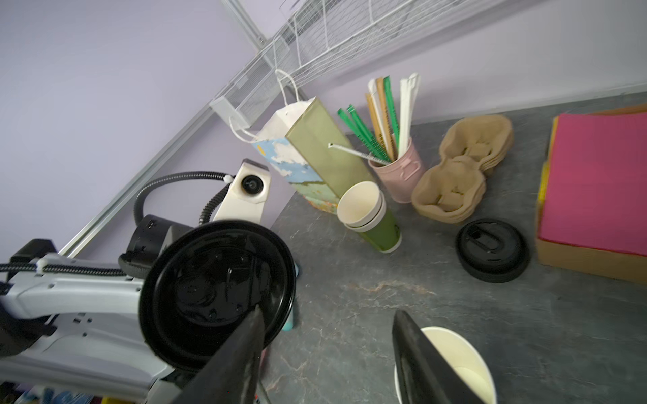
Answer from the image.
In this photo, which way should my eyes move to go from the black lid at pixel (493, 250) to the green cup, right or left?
left
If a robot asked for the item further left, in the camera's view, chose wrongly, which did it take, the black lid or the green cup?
the black lid
